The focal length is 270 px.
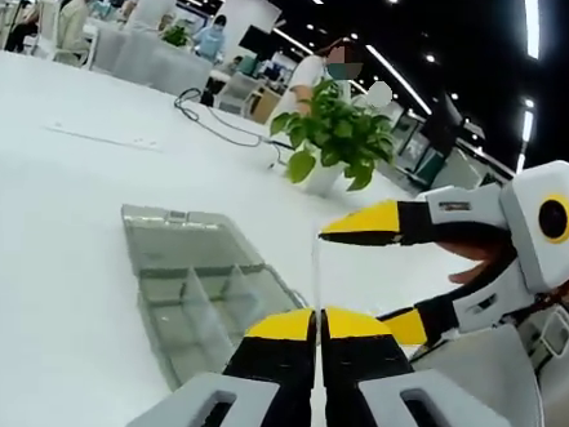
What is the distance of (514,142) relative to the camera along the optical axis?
406.2cm

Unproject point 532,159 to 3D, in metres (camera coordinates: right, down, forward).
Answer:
(5.165, -1.016, 3.861)

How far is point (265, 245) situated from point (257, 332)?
358 mm

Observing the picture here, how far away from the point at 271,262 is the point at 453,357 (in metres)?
0.297

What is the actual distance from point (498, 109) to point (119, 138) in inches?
228.38

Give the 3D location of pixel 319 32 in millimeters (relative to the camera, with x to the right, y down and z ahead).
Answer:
(682, -4004, 5061)

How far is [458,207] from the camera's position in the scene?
0.491 feet

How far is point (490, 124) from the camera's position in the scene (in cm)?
426.6

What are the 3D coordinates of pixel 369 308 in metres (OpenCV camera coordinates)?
(0.136, 0.161, 0.416)

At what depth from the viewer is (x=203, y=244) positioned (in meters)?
0.329

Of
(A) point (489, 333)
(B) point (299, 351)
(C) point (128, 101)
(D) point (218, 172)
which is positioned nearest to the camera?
(B) point (299, 351)

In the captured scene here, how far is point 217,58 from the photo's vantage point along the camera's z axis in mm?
3483

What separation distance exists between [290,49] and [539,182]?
254.90 inches

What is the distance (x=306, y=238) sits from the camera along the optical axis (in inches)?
21.19

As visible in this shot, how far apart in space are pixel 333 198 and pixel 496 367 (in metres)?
0.703

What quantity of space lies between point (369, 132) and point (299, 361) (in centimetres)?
69.7

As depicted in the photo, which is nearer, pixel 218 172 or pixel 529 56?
pixel 218 172

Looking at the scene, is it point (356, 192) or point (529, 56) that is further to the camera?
point (529, 56)

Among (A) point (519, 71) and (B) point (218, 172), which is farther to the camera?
(A) point (519, 71)

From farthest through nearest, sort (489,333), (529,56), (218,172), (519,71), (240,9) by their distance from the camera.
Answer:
(240,9), (519,71), (529,56), (218,172), (489,333)

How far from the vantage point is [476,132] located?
4.614 metres

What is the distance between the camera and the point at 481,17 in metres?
2.060

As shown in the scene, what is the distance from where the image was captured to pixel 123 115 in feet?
1.952
